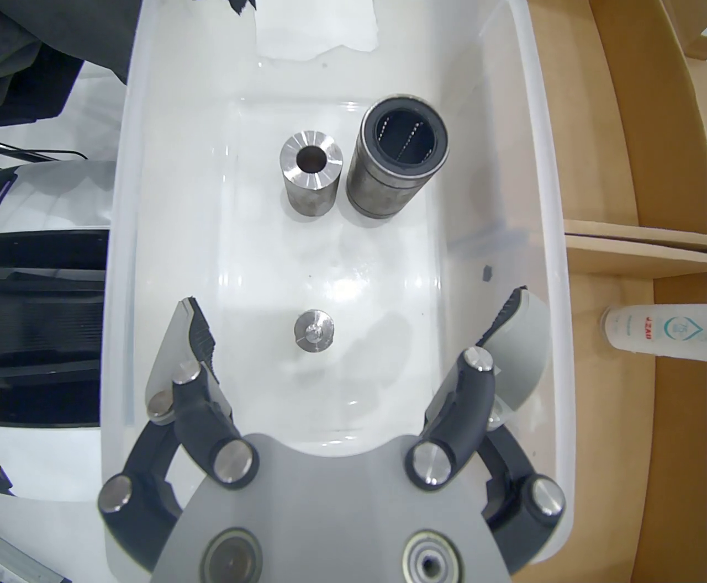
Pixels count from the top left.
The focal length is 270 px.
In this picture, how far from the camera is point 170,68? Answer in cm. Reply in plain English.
The depth of point 170,68 is 12.9 cm.
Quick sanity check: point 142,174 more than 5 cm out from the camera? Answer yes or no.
yes
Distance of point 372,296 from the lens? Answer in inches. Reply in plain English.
Seen from the camera, point 372,296 lies at a depth of 8.1 in.
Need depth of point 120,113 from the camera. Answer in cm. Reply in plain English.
The camera sees point 120,113 at a depth of 74.4 cm.
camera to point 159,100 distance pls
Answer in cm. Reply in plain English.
The distance from the camera to point 159,100 is 11.9 cm.
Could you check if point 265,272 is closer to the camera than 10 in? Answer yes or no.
yes
